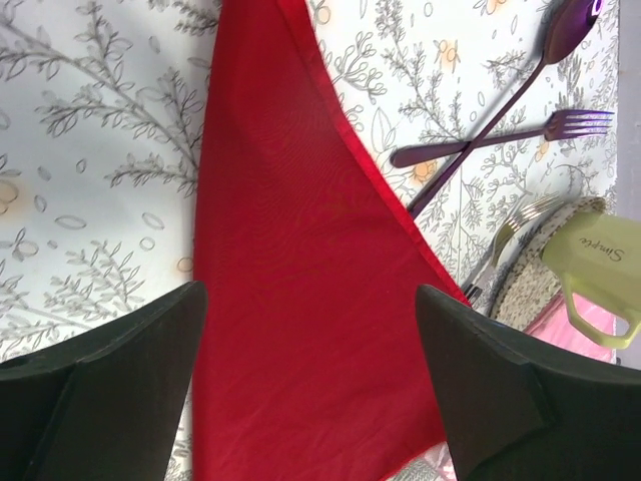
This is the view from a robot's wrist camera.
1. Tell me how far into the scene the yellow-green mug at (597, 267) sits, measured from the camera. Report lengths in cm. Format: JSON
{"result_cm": 32.7}
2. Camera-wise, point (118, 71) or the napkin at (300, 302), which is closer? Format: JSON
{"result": "point (118, 71)"}
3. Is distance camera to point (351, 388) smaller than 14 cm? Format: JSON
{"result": false}
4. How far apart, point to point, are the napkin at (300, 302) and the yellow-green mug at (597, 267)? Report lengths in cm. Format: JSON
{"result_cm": 26.1}
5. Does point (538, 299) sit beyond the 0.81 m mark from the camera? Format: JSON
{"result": false}
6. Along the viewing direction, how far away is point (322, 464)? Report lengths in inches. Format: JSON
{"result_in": 13.5}
